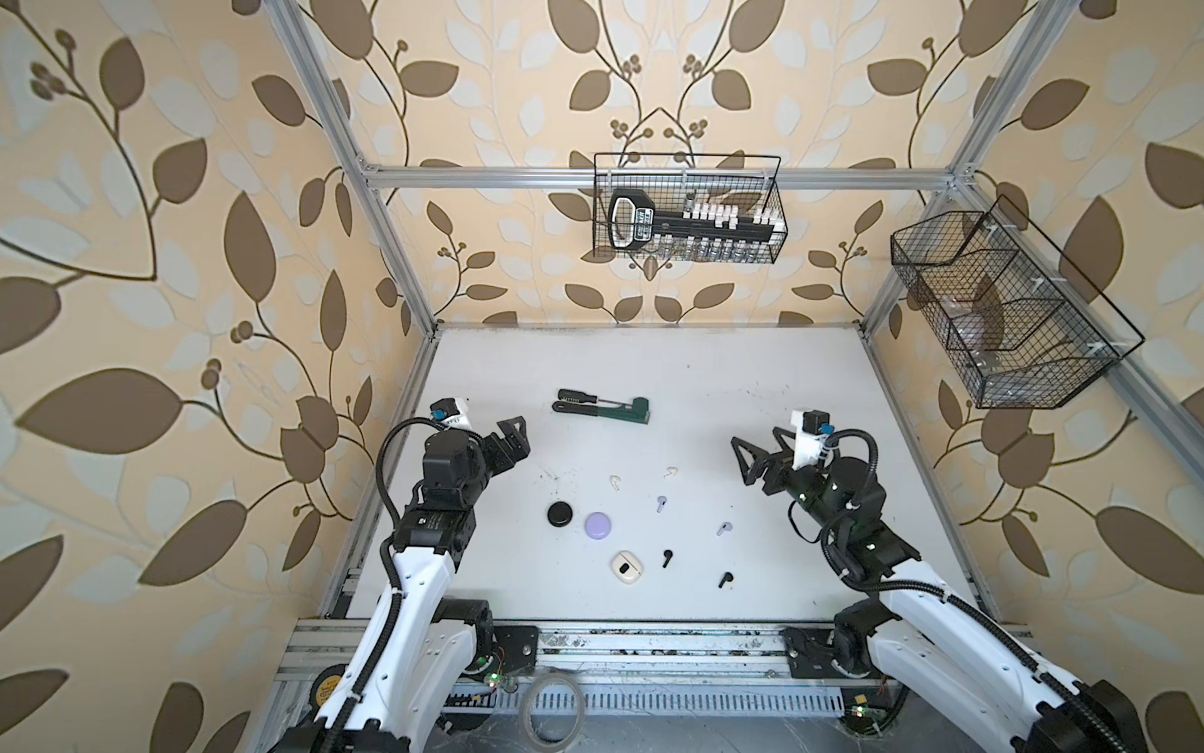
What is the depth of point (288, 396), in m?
0.761
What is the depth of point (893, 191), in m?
0.971
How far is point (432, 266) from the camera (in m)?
1.128
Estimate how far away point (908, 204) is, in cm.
99.1
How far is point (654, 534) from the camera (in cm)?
88.3
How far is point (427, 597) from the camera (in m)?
0.506
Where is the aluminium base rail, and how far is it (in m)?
(559, 650), 0.768 m
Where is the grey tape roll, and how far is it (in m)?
(528, 693), 0.686 m
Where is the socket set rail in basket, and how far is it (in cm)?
(700, 228), 84.6 cm
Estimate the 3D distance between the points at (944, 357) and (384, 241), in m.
1.129
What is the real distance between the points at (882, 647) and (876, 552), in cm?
13.6
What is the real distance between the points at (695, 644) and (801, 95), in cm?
96.8
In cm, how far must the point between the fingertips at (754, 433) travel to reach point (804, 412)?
12.3
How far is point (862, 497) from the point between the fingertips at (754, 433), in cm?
23.4
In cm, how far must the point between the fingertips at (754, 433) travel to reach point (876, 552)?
25.6
